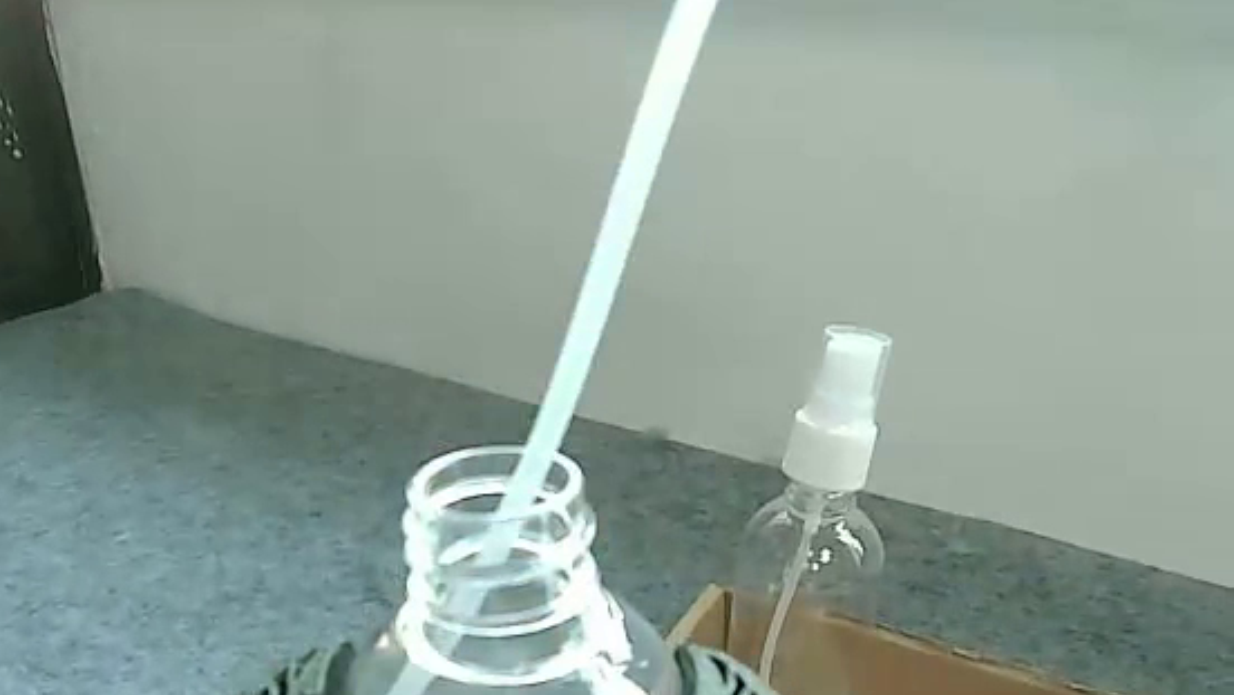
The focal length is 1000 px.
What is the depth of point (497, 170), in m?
0.53
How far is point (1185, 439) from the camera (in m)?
0.41
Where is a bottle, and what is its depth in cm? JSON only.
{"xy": [521, 678], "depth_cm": 10.1}
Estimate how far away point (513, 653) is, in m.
0.10
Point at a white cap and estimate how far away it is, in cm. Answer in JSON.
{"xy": [834, 430], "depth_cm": 26.6}
